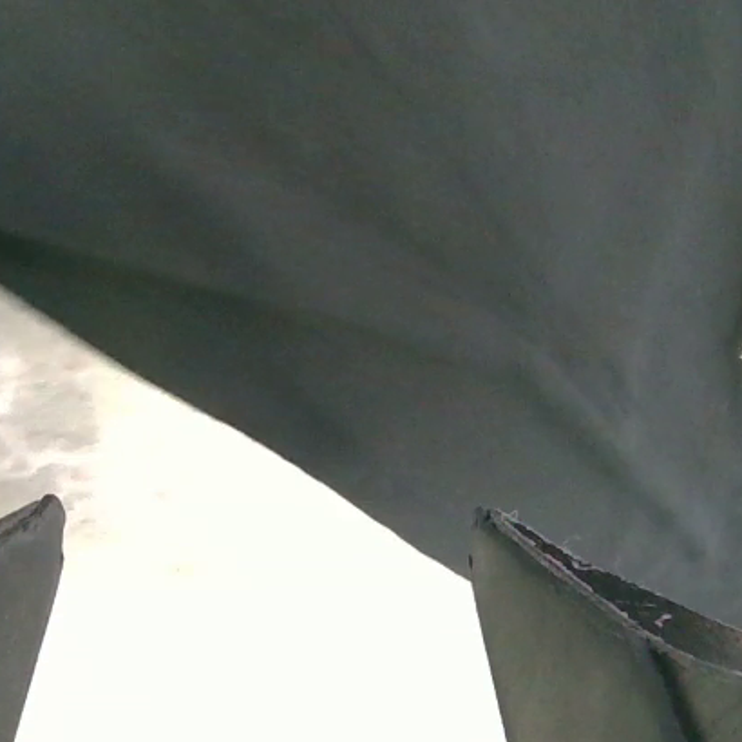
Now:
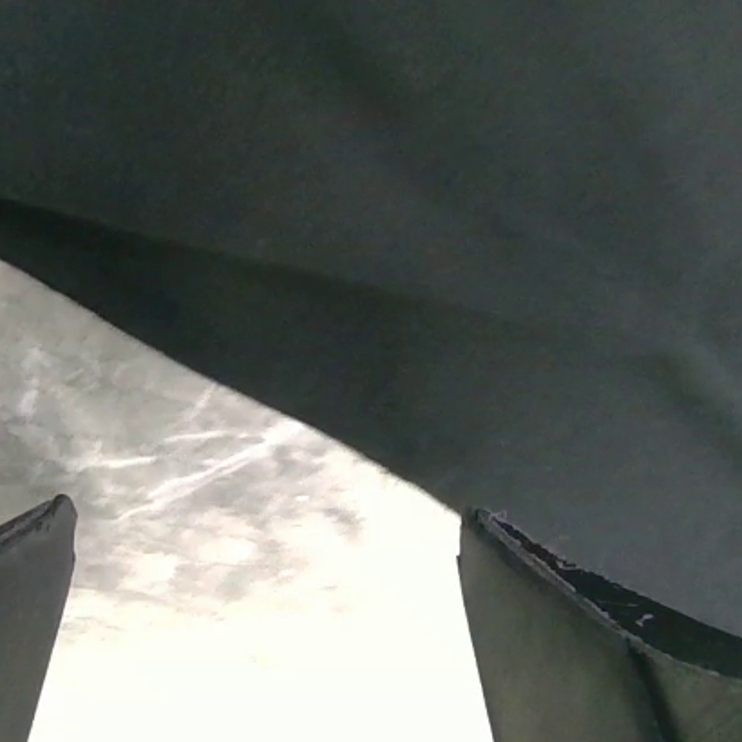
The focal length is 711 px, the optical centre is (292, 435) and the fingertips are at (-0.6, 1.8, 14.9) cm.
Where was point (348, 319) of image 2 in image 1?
[267, 339]
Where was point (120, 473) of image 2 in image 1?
[77, 468]
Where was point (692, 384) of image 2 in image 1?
[547, 395]
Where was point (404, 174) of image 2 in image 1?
[302, 218]
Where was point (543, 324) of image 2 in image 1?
[420, 342]
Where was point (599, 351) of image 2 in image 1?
[467, 366]
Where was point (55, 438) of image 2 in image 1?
[23, 436]
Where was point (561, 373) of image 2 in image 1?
[439, 385]
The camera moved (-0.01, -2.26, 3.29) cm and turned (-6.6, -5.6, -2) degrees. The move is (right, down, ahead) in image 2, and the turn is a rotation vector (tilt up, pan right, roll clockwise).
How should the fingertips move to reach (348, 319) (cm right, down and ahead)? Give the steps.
Same point in image 1: (267, 339)
Lens distortion: small
Without the rotation = (267, 339) rotated by (6.6, 5.6, 2) degrees = (342, 254)
Shift in y = 254 − 319 = -65 px
Pixels from centre = 254 − 435 = -181 px
Depth = (focal length × move down − pixels from centre × move ahead) / shift = (711 × (-2.26) − (-181) × 3.29) / (-65) = (-1606.86 − (-595.49)) / (-65) = -1011.37 / (-65) = 15.6 cm
Right of the camera = (x − centre x) × depth / focal length = (348 − 292) × 15.6 / 711 = 1.2 cm
Down from the camera = (y − centre y) × depth / focal length = (319 − 435) × 15.6 / 711 = -2.5 cm
From the fingertips = (right, down, depth) − fingertips = (1.2, -2.5, 15.6) − (-0.6, 1.8, 14.9) = (1.8, -4.3, 0.7) cm
Between the fingers? no
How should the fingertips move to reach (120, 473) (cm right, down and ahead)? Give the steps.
Same point in image 1: (77, 468)
Lens distortion: small
Without the rotation = (77, 468) rotated by (6.6, 5.6, 2) degrees = (151, 380)
Shift in y = 380 − 473 = -93 px
Pixels from centre = 380 − 435 = -55 px
Depth = (focal length × move down − pixels from centre × move ahead) / shift = (711 × (-2.26) − (-55) × 3.29) / (-93) = (-1606.86 − (-180.95)) / (-93) = -1425.91 / (-93) = 15.3 cm
Right of the camera = (x − centre x) × depth / focal length = (120 − 292) × 15.3 / 711 = -3.7 cm
Down from the camera = (y − centre y) × depth / focal length = (473 − 435) × 15.3 / 711 = 0.8 cm
From the fingertips = (right, down, depth) − fingertips = (-3.7, 0.8, 15.3) − (-0.6, 1.8, 14.9) = (-3.1, -1.0, 0.4) cm
Between the fingers? maybe
